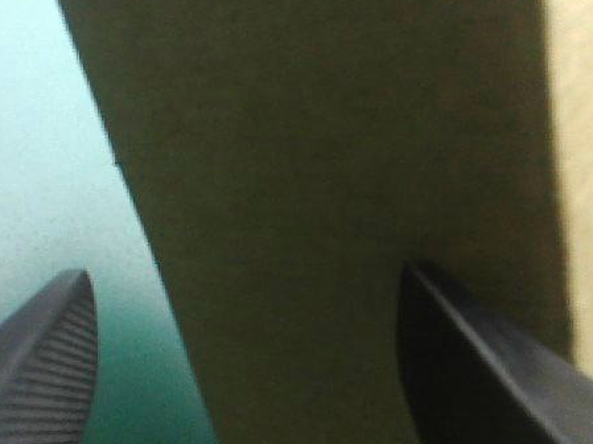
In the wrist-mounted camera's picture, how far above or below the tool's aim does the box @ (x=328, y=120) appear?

Jog 33 millimeters up.

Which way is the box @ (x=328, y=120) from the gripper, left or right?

Right, that's it.

